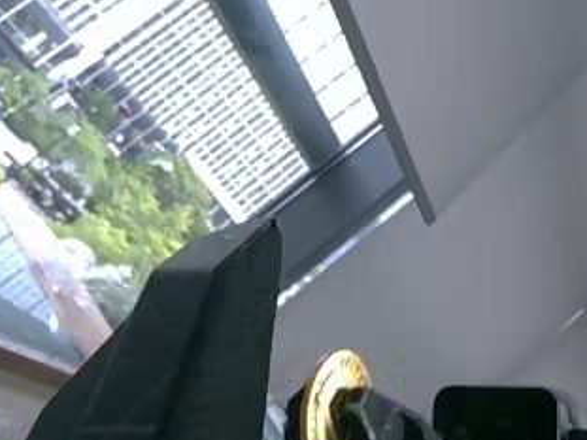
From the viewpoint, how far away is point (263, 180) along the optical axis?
1.885 metres

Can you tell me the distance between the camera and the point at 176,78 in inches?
61.92

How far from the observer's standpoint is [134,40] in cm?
146.9

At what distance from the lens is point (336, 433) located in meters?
0.102

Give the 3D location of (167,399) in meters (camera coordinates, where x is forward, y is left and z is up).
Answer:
(0.066, 0.011, -0.015)

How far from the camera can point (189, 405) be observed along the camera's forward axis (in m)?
0.068

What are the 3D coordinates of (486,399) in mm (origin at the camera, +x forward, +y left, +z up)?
(231, -61, -57)

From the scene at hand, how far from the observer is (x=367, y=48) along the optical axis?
1.103m

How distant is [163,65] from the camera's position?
154.1 cm

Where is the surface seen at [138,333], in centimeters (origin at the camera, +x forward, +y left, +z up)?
(7.4, 1.4, -1.1)

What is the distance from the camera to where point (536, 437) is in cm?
20.4

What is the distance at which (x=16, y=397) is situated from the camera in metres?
0.612
